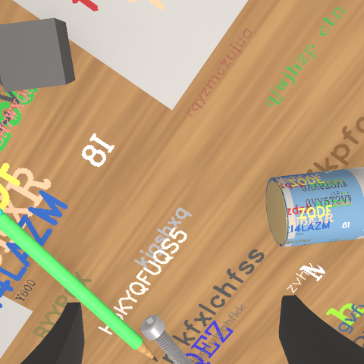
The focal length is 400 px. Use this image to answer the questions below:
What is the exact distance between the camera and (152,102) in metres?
0.19

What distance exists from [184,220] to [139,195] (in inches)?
1.06

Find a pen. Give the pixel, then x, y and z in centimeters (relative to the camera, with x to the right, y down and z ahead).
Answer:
(61, 274), at (-6.2, 4.8, 20.2)

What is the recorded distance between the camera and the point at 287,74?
0.620 feet

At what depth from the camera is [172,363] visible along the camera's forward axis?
0.771 feet

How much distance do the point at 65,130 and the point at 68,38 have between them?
0.135 ft

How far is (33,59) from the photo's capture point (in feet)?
0.50

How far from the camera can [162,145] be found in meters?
0.19

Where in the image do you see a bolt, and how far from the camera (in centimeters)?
(161, 337), 21.8 centimeters

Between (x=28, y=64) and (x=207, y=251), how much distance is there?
0.13 meters

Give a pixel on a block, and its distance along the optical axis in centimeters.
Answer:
(32, 54), 15.1 centimeters

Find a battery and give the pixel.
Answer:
(346, 204)

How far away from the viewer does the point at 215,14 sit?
0.18 meters

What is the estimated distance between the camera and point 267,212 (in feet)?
0.68

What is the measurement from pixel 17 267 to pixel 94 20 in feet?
0.43

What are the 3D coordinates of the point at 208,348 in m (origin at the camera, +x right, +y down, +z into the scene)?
(0.015, 0.097, 0.234)

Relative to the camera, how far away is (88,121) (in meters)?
0.19

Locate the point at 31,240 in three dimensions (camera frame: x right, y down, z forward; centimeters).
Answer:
(-7.6, 2.9, 19.6)
